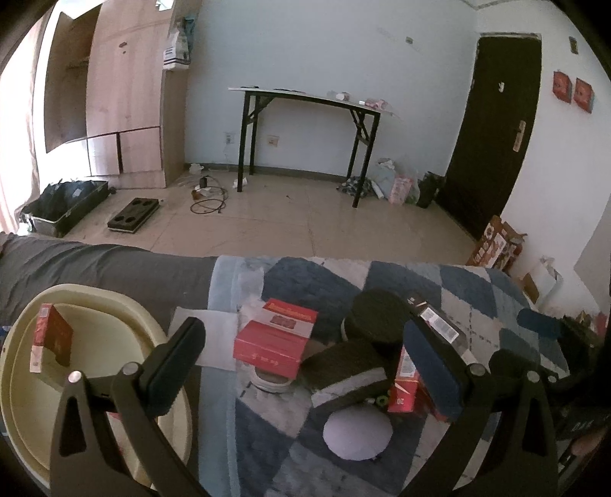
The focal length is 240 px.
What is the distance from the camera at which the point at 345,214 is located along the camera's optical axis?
1388 mm

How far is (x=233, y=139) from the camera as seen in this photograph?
1515mm

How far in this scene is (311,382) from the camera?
15.3 cm

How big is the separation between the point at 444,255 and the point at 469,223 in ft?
1.811

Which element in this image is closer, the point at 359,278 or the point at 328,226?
the point at 359,278

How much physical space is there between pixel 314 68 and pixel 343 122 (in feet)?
1.475

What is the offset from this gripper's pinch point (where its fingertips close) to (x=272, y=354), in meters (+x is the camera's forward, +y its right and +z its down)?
(0.017, -0.020, 0.034)

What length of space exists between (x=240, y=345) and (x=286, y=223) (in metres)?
1.072

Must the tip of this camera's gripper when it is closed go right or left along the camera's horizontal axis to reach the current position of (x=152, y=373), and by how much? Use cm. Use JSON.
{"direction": "left", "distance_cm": 5.0}

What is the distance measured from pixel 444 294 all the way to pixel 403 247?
992 mm

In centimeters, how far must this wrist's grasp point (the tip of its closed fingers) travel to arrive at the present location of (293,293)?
12.7

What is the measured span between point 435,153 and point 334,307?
1.967 metres

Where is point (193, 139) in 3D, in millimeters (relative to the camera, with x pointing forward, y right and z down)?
(1461, -797, -818)

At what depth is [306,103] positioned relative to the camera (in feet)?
4.579

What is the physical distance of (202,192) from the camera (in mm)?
1302

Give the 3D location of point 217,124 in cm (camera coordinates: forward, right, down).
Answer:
(142.7, -60.8, -89.4)

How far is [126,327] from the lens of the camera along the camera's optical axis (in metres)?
0.165

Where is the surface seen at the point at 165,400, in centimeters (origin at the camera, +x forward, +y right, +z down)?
(6.0, -4.8, 5.2)

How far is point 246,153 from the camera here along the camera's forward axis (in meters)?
1.585

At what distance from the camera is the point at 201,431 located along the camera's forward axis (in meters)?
0.134

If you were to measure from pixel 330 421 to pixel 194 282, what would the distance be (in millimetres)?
198

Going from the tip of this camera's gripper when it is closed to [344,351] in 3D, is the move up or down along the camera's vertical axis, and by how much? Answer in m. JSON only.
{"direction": "down", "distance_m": 0.036}

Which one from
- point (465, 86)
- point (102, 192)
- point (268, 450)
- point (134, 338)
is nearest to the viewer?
point (268, 450)

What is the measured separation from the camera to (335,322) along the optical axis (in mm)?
235

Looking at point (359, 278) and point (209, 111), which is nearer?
point (359, 278)

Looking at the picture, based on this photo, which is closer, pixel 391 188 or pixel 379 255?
pixel 379 255

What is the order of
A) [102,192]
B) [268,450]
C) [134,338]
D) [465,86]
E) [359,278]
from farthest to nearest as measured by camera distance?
[465,86]
[102,192]
[359,278]
[134,338]
[268,450]
